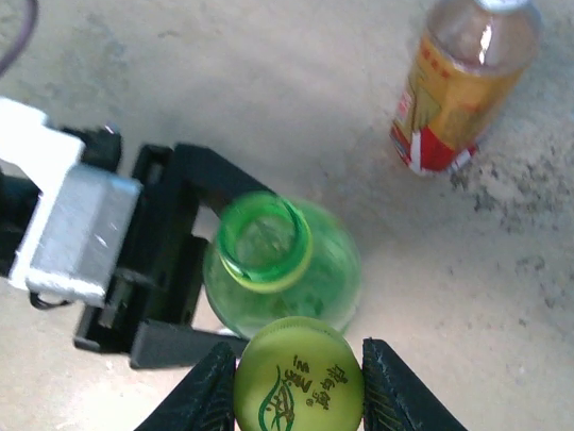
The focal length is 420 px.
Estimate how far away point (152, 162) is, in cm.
20.6
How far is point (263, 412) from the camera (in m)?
0.088
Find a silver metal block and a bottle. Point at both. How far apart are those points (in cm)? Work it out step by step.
Silver metal block: pixel (72, 265), depth: about 12.3 cm
Bottle: pixel (480, 36), depth: about 22.1 cm
Offset across the image: about 20.0 cm
Depth offset = 22.1 - 12.3 = 9.8 cm
Total distance = sqrt(offset across the image^2 + depth offset^2) = sqrt(20.0^2 + 9.8^2) = 22.3 cm
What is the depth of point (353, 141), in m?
0.375
